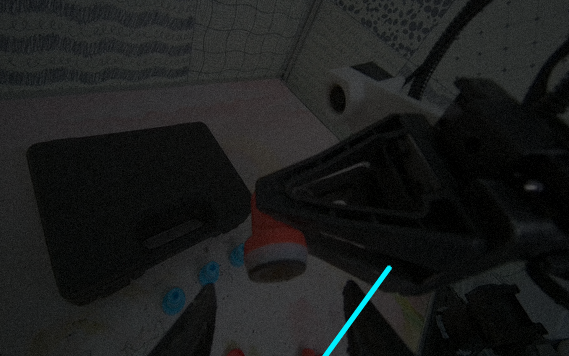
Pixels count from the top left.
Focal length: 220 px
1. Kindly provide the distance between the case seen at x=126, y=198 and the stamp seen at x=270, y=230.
25.5 cm.
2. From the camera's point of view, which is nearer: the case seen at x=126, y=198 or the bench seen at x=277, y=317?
The case.
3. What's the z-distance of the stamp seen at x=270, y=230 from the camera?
8.7 cm.
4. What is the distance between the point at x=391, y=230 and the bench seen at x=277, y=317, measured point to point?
30.1 cm.
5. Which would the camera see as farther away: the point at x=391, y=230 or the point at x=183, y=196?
The point at x=183, y=196.
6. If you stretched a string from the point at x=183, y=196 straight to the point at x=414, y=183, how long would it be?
27.9 cm.
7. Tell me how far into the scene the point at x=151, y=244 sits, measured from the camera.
30.2 cm.
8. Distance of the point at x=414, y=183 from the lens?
9.4 cm.
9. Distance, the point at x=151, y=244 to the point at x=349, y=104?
30.7 cm.
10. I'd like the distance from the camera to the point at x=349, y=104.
15.0 cm.
